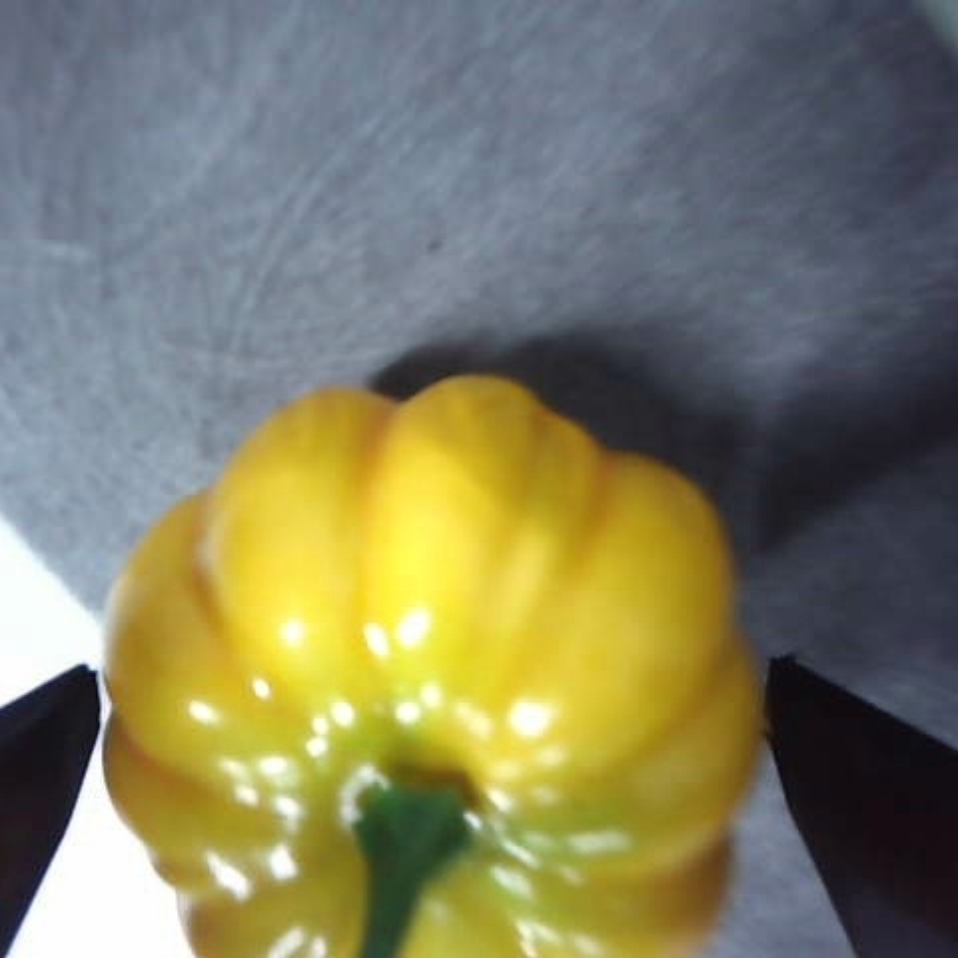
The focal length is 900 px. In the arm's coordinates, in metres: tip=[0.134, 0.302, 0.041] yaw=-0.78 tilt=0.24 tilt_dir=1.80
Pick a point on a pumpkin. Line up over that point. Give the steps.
Pumpkin: at (424, 657)
Spot straight below the gripper: (438, 692)
Offset right in the picture ≈ 0.004 m
Offset up in the picture ≈ 0.020 m
Picture right, in the arm's axes = (cos(yaw), sin(yaw)) = (cos(-0.78), sin(-0.78)) = (0.711, -0.703)
Picture up, in the arm's axes = (-sin(yaw), cos(yaw)) = (0.703, 0.711)
Move = offset right · picture right + offset up · picture up = 0.004 · (0.711, -0.703) + 0.020 · (0.703, 0.711) = (0.017, 0.011) m
New position = tip + move = (0.134, 0.302) + (0.017, 0.011) = (0.151, 0.313) m
Distance to move = √(0.017² + 0.011²) = 0.02025 m
Lined up to begin with (within 0.02 m)? 0.02025 ≥ 0.02, so no
